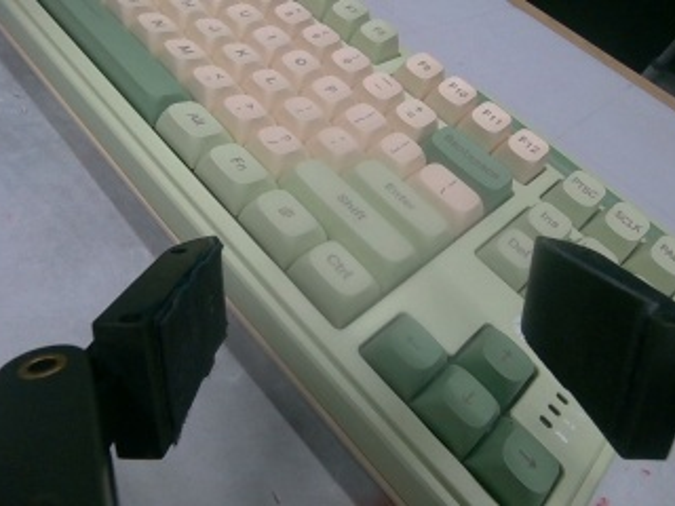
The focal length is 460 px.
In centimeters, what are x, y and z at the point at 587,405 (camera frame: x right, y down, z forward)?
(4.4, 2.7, 8.0)

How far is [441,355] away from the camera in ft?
0.400

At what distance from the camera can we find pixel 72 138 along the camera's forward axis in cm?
16.9

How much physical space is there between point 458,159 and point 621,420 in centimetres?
11.5

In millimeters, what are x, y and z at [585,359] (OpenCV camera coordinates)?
(44, 19, 80)

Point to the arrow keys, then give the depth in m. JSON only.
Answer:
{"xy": [467, 384], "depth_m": 0.117}

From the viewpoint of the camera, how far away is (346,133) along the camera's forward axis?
0.566ft

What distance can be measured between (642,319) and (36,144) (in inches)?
7.35

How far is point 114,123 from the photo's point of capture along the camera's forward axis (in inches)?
6.04

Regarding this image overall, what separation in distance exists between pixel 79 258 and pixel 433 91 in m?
0.149

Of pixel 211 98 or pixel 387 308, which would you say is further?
pixel 211 98

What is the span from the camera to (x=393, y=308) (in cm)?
13.4

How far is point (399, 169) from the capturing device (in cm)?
16.4

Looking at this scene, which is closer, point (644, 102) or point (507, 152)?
point (507, 152)

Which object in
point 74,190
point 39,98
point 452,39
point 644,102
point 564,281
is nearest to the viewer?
point 564,281

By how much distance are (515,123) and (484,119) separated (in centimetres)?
3.1

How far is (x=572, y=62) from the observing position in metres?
0.354

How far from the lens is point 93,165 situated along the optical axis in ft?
0.538
